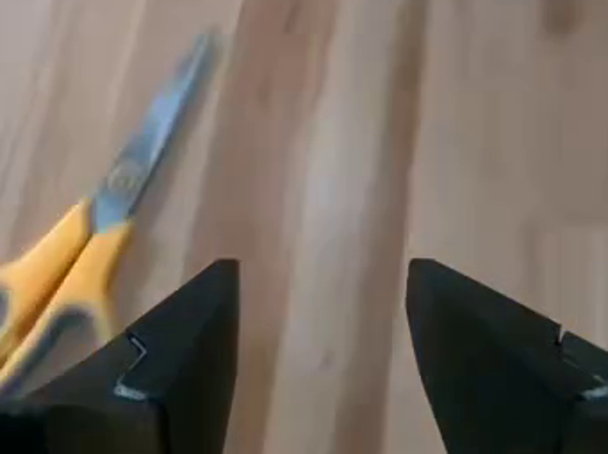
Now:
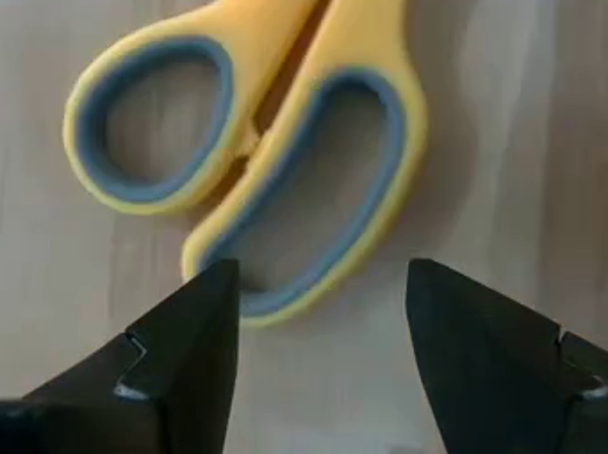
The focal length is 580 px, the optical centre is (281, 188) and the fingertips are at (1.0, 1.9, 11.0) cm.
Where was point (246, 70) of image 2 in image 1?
[16, 305]
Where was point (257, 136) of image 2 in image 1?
[13, 344]
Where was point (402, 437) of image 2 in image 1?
out of view
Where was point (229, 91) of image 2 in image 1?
[1, 315]
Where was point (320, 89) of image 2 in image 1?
[57, 316]
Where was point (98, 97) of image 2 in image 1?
out of view
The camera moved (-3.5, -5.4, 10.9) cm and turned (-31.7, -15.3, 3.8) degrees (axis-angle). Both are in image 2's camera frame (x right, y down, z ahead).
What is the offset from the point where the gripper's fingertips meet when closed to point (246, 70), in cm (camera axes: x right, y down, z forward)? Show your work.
Same point in image 1: (16, 305)
Lens distortion: small
Without the rotation = (16, 305) rotated by (31.7, 15.3, -3.8) degrees = (181, -12)
Parallax in y = -12 - 70 = -82 px
Pixels from centre = -12 - 188 = -200 px
Depth = (focal length * move down - pixels from centre * move ahead) / parallax = (580 * (-5.4) - (-200) * 10.9) / (-82) = (-3132 - (-2180)) / (-82) = -952 / (-82) = 11.6 cm
Right of the camera = (x - centre x) * depth / focal length = (246 - 281) * 11.6 / 580 = -0.7 cm
Down from the camera = (y - centre y) * depth / focal length = (70 - 188) * 11.6 / 580 = -2.4 cm
Offset = (right, down, depth) - fingertips = (-0.7, -2.4, 11.6) - (1.0, 1.9, 11.0) = (-1.7, -4.3, 0.6) cm
Is that point where the fingertips would close? no
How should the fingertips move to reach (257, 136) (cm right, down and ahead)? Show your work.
Same point in image 1: (13, 344)
Lens distortion: small
Without the rotation = (13, 344) rotated by (31.7, 15.3, -3.8) degrees = (186, 25)
Parallax in y = 25 - 136 = -111 px
Pixels from centre = 25 - 188 = -163 px
Depth = (focal length * move down - pixels from centre * move ahead) / parallax = (580 * (-5.4) - (-163) * 10.9) / (-111) = (-3132 - (-1776.7)) / (-111) = -1355.3 / (-111) = 12.2 cm
Right of the camera = (x - centre x) * depth / focal length = (257 - 281) * 12.2 / 580 = -0.5 cm
Down from the camera = (y - centre y) * depth / focal length = (136 - 188) * 12.2 / 580 = -1.1 cm
Offset = (right, down, depth) - fingertips = (-0.5, -1.1, 12.2) - (1.0, 1.9, 11.0) = (-1.5, -3.0, 1.2) cm
Is that point where the fingertips would close? no
